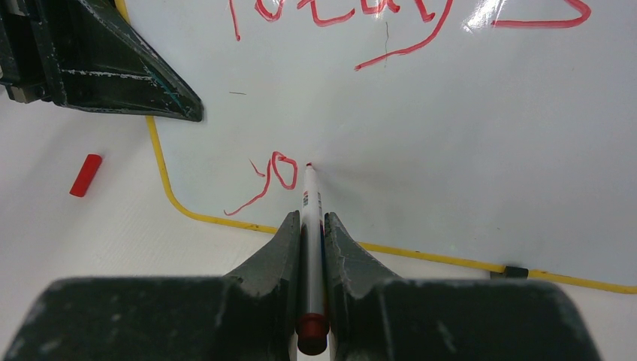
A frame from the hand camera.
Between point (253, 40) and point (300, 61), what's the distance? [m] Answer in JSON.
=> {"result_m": 0.029}
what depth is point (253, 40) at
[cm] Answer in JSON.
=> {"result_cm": 18.8}
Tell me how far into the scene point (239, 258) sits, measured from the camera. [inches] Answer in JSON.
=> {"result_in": 10.6}
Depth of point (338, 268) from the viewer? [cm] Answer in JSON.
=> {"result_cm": 8.4}
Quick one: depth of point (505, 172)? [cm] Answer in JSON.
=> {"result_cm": 19.4}
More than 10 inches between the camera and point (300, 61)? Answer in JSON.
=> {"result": false}
